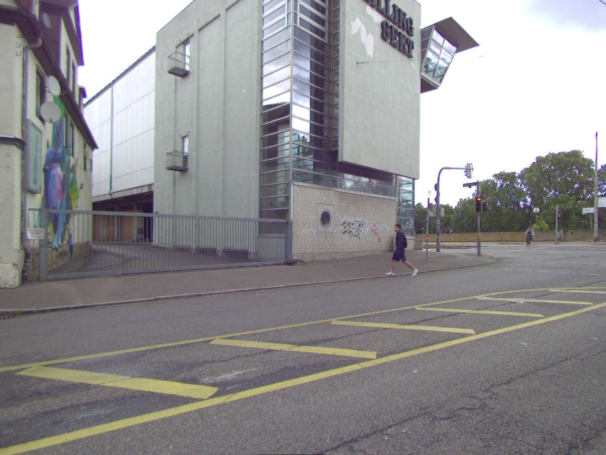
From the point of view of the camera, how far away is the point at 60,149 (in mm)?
15087

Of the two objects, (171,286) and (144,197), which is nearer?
(171,286)

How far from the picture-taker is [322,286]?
398 inches

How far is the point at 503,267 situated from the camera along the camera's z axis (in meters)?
14.1

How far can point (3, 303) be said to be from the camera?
24.1 ft

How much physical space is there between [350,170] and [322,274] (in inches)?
395

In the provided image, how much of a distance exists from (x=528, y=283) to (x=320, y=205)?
10.8 metres

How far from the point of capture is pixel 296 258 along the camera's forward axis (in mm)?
16896

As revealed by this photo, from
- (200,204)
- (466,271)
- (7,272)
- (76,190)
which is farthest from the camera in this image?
(200,204)

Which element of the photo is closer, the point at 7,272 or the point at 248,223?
the point at 7,272

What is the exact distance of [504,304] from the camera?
7421 mm

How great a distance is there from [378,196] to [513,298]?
1543 centimetres

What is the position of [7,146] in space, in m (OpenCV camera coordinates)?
(-7.47, -1.97, 9.23)

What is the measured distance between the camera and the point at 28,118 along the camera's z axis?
33.4ft

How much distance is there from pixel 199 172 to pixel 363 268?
13051 mm

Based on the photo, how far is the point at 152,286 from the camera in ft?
31.7

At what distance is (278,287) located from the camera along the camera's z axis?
9.99m

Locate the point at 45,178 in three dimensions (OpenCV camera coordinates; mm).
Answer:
(-8927, -1629, 12684)

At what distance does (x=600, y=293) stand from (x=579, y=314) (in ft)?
8.75

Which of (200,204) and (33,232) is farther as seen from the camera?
(200,204)

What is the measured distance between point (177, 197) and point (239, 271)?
45.4 ft

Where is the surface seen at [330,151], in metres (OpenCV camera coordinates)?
(1.47, -3.88, 19.85)

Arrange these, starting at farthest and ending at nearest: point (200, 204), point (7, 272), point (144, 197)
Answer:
point (144, 197) > point (200, 204) > point (7, 272)
